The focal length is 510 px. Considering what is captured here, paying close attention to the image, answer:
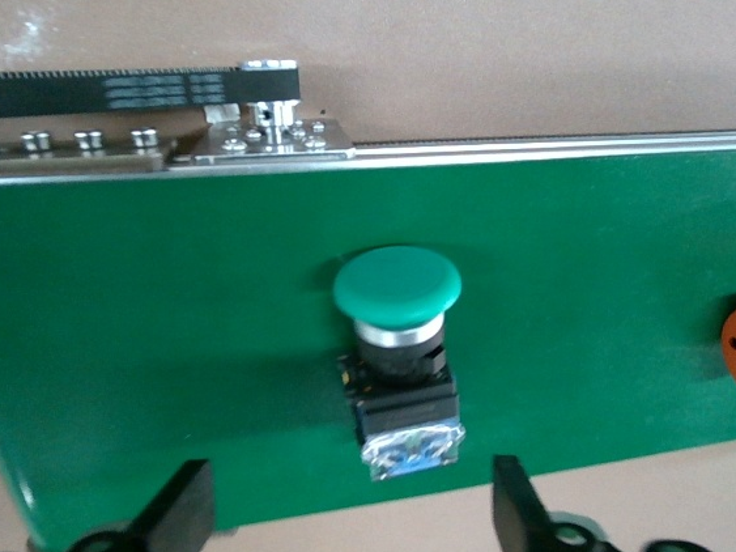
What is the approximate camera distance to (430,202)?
0.17 metres

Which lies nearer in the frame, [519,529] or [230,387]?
[519,529]

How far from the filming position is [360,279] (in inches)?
6.42

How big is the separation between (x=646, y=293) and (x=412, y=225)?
10.4 cm

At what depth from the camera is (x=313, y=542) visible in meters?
0.33

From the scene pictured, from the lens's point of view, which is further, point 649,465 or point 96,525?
point 649,465

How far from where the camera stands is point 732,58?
9.30 inches

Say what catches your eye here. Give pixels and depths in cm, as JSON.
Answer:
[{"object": "green button", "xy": [399, 340], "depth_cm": 16.4}]

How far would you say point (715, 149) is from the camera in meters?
0.17

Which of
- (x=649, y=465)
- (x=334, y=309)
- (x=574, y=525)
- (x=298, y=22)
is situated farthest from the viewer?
(x=649, y=465)

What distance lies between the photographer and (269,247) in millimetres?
163

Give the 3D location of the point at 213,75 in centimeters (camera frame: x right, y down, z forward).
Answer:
(-5.0, -6.5, 16.6)

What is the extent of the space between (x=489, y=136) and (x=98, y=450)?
0.672ft

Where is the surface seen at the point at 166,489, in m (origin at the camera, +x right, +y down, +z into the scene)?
(-0.052, 0.056, 0.133)

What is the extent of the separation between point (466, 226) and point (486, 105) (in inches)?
3.25

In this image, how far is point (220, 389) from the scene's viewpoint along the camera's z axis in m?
0.18

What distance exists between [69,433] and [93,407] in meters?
0.01

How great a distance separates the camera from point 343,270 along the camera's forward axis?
16.7 cm
